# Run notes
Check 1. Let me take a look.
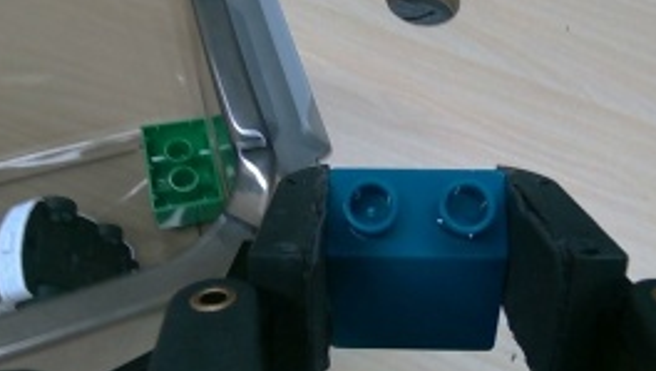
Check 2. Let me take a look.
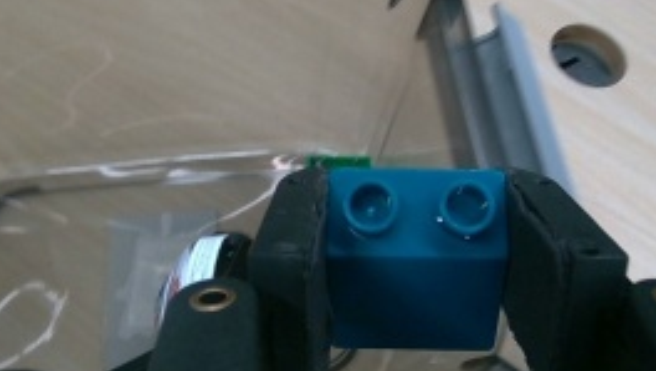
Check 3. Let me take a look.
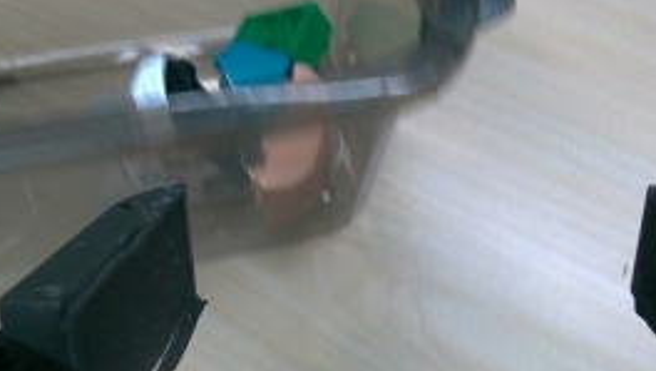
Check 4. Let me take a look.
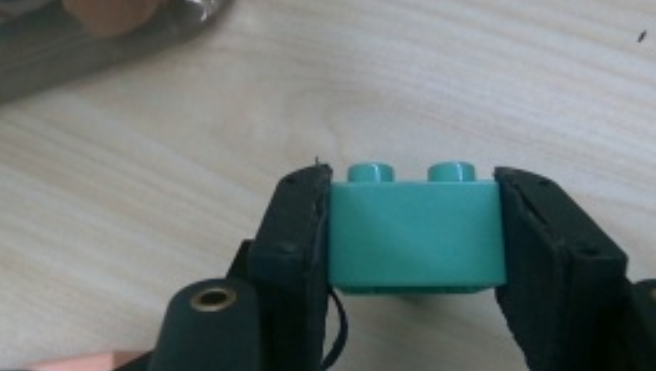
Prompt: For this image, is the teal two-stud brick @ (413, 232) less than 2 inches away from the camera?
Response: no

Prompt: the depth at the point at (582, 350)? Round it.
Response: 3 inches

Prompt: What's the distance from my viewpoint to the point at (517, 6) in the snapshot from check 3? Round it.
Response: 12 inches

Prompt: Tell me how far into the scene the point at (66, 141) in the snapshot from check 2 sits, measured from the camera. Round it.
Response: 11 inches

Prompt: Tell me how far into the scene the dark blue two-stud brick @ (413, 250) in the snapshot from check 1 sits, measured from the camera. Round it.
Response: 3 inches

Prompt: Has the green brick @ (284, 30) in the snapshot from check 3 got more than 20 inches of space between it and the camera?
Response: no

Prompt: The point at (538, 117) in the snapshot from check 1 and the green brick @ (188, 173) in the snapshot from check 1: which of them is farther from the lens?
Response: the point at (538, 117) in the snapshot from check 1

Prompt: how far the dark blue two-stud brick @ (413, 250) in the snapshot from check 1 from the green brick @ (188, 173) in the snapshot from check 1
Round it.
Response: 7 inches

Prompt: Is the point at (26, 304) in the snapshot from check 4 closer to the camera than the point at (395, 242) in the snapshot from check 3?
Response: yes

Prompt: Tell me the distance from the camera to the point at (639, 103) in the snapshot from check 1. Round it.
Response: 12 inches

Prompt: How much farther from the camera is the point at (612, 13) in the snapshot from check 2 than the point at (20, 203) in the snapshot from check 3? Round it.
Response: 7 inches

